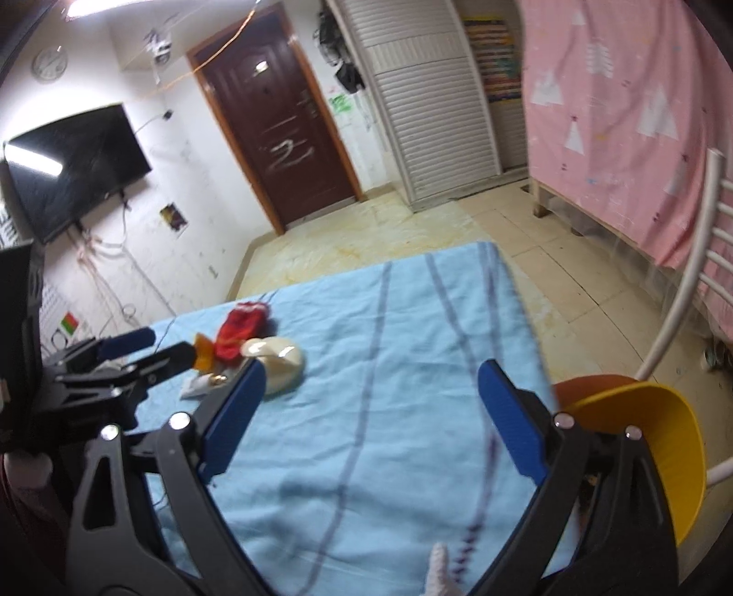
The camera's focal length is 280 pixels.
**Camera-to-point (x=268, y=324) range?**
about 288 millimetres

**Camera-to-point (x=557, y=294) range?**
about 1043 millimetres

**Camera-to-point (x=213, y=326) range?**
about 327 millimetres

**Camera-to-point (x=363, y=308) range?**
about 253 millimetres

